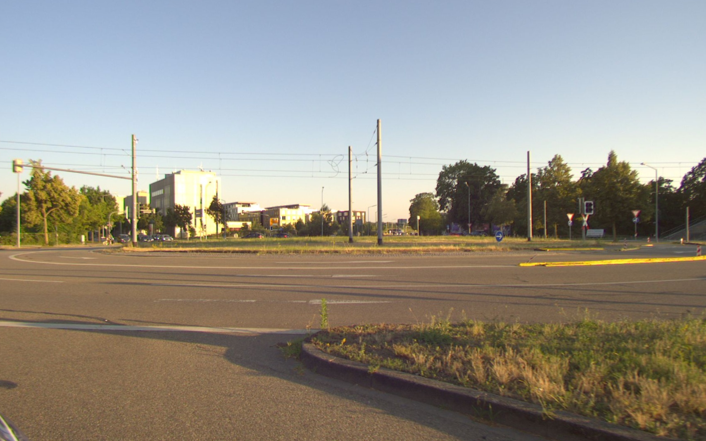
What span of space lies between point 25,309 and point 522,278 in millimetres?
11545

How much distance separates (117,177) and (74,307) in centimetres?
2730

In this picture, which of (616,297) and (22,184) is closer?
(616,297)

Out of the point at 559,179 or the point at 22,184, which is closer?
the point at 22,184

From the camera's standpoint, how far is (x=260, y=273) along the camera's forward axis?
43.2 feet

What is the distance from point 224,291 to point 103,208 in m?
81.9

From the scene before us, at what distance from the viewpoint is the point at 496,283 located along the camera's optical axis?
1052cm

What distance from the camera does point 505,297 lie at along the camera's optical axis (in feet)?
27.9

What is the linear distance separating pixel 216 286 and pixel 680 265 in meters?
15.7

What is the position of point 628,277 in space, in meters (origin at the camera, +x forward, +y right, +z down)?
(11.61, 7.57, 1.54)

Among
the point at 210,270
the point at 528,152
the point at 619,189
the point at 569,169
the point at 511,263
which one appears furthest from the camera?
the point at 569,169

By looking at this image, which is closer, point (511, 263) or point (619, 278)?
point (619, 278)

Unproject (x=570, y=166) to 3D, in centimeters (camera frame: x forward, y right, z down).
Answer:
(6774, 3483, -836)

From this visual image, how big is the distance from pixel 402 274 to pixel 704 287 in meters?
7.16

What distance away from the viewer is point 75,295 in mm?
9182

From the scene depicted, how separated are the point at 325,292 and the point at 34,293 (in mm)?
6958

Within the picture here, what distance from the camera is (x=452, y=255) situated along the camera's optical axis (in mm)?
19243

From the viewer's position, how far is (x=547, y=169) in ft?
221

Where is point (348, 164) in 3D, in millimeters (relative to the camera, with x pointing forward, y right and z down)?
(37668, -462, -4929)

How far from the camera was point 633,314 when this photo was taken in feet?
23.4

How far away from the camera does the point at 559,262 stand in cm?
1528

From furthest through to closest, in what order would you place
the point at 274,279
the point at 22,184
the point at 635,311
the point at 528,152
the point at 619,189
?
the point at 619,189
the point at 22,184
the point at 528,152
the point at 274,279
the point at 635,311

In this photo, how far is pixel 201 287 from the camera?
10.1m
